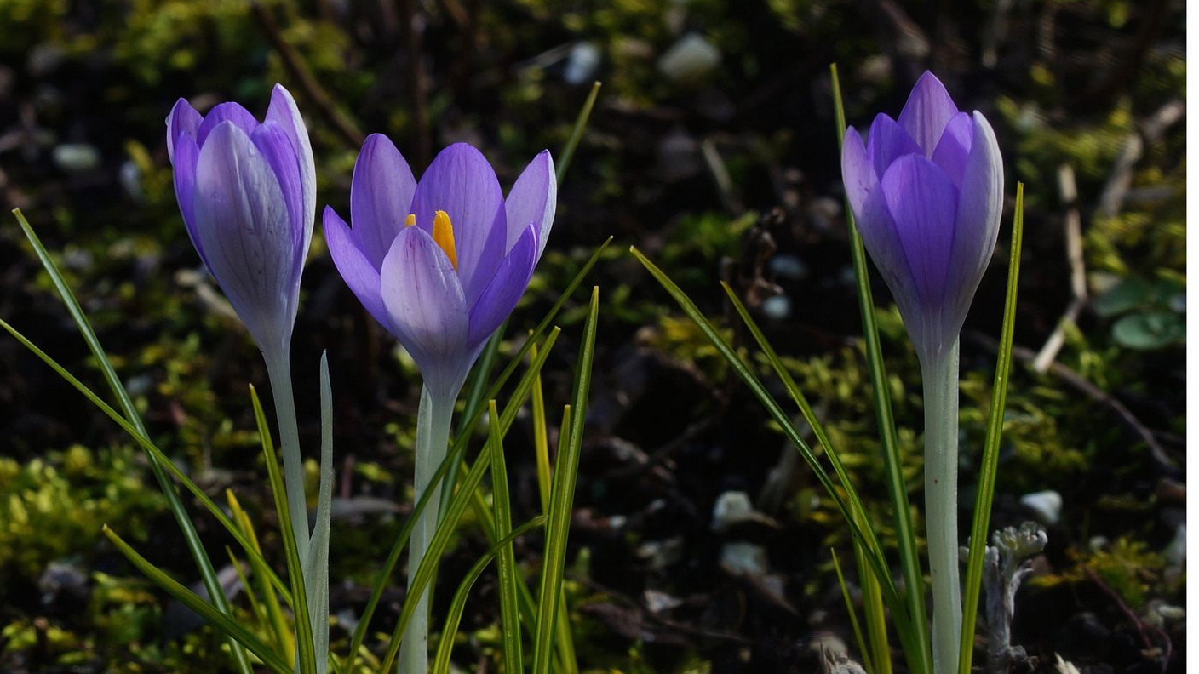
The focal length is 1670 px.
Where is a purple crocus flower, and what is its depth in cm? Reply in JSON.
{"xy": [926, 208], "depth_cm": 22.2}
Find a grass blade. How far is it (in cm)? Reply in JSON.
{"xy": [889, 429], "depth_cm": 25.1}
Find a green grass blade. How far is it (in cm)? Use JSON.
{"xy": [174, 509], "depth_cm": 25.0}
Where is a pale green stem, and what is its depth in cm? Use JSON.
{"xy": [301, 535], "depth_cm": 22.9}
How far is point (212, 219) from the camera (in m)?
0.211
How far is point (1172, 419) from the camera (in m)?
0.340
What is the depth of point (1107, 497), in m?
0.321
